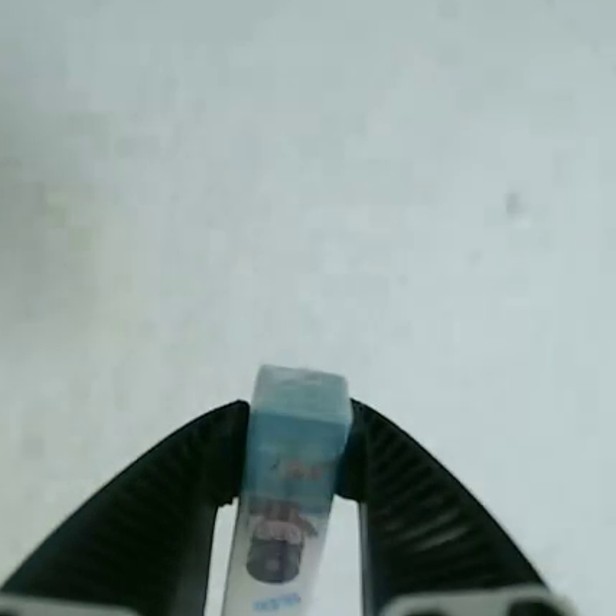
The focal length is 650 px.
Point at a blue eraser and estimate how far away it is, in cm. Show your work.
Position in the image: (296, 452)
Edge pixels: (238, 514), (326, 526)
Size in the image = √((326 − 238)² + (526 − 514)²) = 89 px
Physical size ≈ 1.8 cm
Depth = focal length × physical size / size in the image = 650 × 1.8 / 89 = 13.1 cm
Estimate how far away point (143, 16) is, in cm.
25.0
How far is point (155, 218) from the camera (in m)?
0.254
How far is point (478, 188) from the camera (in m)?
0.322
